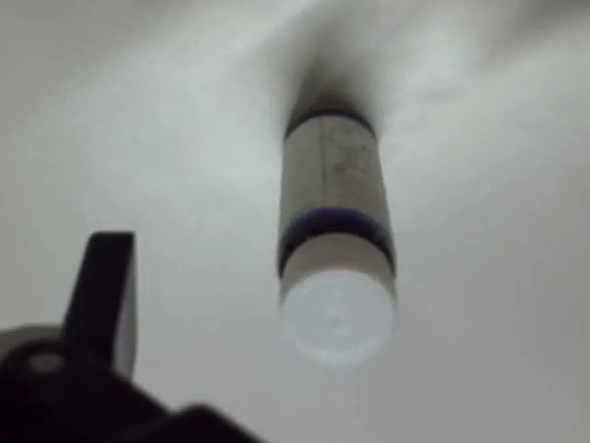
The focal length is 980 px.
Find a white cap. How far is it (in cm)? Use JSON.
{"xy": [337, 275], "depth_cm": 17.7}
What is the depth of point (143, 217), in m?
0.26
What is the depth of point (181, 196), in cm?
25.8
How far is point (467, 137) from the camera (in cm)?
24.4
